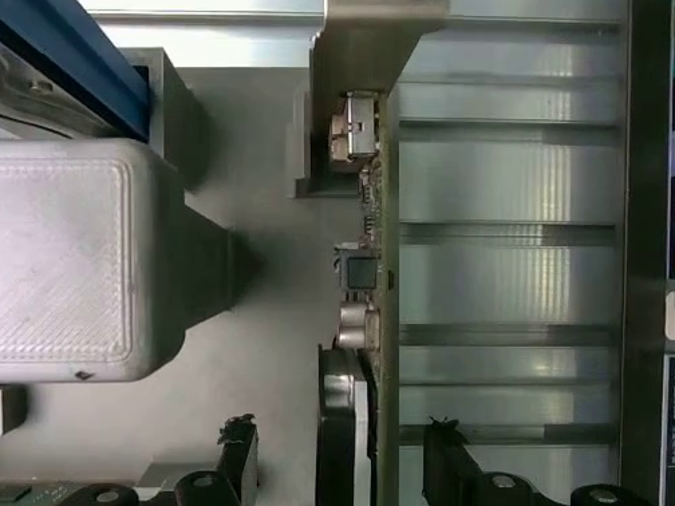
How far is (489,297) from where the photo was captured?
0.208m

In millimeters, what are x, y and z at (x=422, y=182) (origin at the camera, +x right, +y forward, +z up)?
(33, 208, 27)

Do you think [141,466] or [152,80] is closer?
[152,80]

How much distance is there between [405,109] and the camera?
208 millimetres

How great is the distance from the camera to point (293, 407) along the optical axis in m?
0.199

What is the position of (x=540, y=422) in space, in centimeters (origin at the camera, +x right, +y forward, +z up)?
(8.0, 20.8, -6.7)

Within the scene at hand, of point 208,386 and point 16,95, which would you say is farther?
point 208,386

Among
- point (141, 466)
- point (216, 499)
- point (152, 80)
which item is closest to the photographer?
point (216, 499)

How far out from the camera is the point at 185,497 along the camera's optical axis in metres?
0.093

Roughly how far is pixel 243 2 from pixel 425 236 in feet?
0.377

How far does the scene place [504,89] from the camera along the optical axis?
0.210 m

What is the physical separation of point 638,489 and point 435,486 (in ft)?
0.368

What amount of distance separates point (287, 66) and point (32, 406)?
0.533ft

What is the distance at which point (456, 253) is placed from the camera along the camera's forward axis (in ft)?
0.683

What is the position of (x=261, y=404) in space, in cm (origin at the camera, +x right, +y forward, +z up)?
(-2.9, 19.8, -5.8)

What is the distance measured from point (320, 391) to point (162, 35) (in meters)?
0.154

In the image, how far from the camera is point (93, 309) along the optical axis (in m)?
0.057

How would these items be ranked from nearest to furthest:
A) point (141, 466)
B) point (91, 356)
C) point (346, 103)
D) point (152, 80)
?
point (91, 356)
point (346, 103)
point (152, 80)
point (141, 466)

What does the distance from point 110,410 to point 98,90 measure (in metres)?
0.123

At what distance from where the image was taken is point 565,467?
0.207m

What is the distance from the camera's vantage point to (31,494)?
6.97 inches

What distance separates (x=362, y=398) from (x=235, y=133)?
119mm

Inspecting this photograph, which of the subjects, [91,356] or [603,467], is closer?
[91,356]
